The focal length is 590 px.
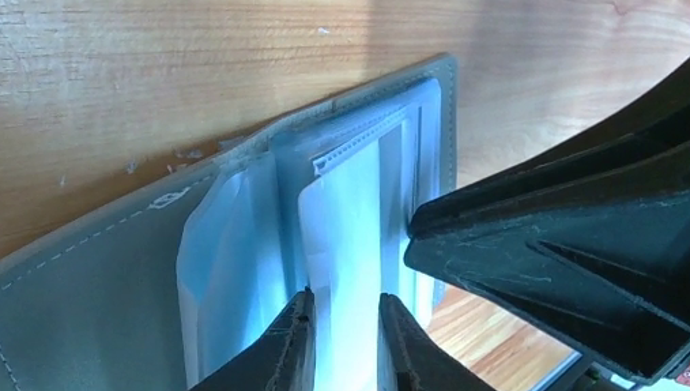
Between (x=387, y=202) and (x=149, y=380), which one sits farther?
(x=387, y=202)

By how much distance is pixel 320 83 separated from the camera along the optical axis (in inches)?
6.29

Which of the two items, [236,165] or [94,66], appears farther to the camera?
[236,165]

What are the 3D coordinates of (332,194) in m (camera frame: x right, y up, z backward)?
(-0.003, 0.000, -0.153)

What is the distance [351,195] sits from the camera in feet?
0.524

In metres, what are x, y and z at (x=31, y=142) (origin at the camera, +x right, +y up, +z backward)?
(-0.058, 0.010, -0.110)

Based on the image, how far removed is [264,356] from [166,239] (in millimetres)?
50

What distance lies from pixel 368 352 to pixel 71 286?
103mm

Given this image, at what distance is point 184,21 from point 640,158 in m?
0.124

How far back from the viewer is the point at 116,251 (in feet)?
0.416

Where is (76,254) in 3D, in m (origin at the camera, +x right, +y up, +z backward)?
(-0.055, -0.012, -0.121)

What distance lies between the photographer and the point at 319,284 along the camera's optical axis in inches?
6.26

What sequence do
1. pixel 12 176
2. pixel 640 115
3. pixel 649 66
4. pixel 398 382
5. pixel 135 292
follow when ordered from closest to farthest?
pixel 398 382
pixel 12 176
pixel 135 292
pixel 640 115
pixel 649 66

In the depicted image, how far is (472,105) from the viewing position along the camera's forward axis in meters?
0.220

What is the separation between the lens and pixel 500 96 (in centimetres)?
23.3

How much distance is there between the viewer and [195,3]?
12.6 centimetres

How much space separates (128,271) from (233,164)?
35 millimetres

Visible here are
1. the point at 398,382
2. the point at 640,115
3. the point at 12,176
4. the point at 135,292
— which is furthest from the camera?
the point at 640,115

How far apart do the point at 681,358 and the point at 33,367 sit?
0.163 metres

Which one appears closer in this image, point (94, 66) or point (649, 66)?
point (94, 66)

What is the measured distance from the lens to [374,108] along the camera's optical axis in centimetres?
17.1

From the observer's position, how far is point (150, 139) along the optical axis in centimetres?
12.8

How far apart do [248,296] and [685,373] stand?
0.413ft
